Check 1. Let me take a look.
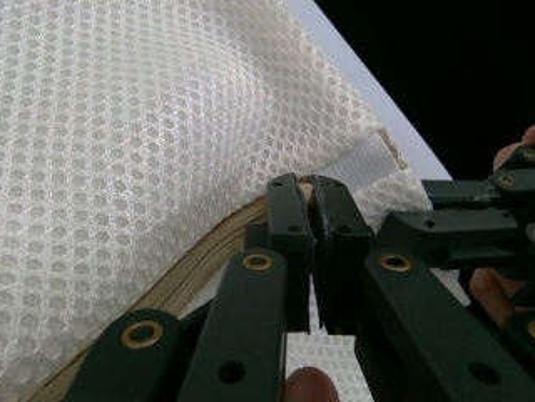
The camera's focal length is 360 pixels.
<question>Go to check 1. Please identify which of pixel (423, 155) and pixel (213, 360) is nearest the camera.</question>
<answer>Comparing pixel (423, 155) with pixel (213, 360), the nearer to the camera is pixel (213, 360).</answer>
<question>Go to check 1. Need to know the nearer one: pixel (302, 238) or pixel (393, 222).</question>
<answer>Of pixel (302, 238) and pixel (393, 222), the camera is closer to pixel (302, 238).</answer>
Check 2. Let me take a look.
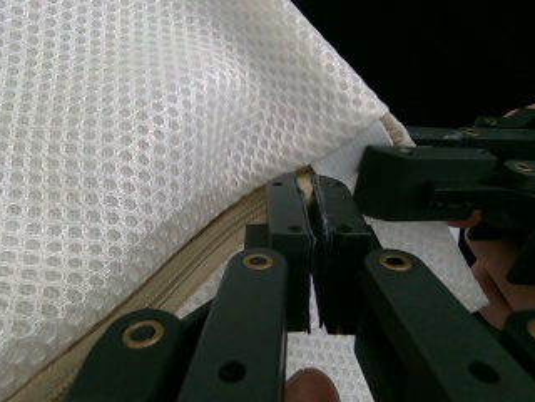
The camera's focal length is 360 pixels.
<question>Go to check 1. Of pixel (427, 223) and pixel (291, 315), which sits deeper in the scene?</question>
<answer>Comparing how far pixel (427, 223) and pixel (291, 315) are from the camera, the farther is pixel (427, 223).</answer>
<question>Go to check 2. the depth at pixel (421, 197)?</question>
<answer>The distance from the camera to pixel (421, 197) is 11.9 centimeters.</answer>
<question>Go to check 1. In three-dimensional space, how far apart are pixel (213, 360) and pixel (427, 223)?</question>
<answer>The real-world distance between pixel (213, 360) and pixel (427, 223) is approximately 9.0 centimeters.</answer>
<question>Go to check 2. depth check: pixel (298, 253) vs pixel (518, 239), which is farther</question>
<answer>Of pixel (298, 253) and pixel (518, 239), the more distant from the viewpoint is pixel (518, 239).</answer>
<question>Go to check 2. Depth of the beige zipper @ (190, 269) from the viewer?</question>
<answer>In camera coordinates, the beige zipper @ (190, 269) has a depth of 10.2 centimeters.</answer>
